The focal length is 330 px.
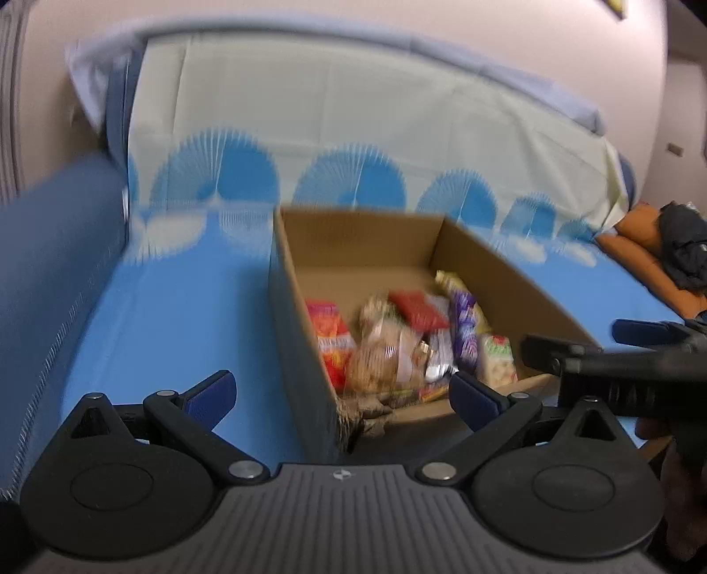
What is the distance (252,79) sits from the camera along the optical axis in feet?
1.79

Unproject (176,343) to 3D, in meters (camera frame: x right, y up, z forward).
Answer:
(-0.204, -0.059, 0.359)

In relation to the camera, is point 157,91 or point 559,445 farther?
point 157,91

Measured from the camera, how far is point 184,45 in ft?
1.54

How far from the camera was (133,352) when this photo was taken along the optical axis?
331 mm

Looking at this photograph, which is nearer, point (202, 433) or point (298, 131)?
point (202, 433)

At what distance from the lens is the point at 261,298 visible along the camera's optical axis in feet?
1.53

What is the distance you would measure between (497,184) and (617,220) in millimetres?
731

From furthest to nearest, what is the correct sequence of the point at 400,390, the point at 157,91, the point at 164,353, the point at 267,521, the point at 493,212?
the point at 493,212, the point at 157,91, the point at 164,353, the point at 400,390, the point at 267,521

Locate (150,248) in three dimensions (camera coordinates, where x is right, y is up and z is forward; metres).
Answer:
(-0.358, 0.086, 0.526)

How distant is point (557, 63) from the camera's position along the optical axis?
2.547 ft

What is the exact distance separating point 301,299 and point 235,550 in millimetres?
222

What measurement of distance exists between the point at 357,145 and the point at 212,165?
12.27 inches

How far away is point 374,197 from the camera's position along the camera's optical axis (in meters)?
0.73

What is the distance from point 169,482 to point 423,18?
1.04 meters

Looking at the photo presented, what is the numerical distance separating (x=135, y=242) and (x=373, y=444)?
58.0cm

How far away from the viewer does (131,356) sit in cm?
32.5

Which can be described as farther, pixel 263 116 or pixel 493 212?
pixel 493 212

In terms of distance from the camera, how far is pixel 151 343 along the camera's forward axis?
35.0cm

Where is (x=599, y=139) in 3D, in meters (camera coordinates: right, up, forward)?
(1.006, 0.613, 0.890)

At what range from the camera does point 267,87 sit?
561 mm

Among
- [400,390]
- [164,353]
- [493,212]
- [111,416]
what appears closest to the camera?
[111,416]

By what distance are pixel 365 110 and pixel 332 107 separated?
0.07m
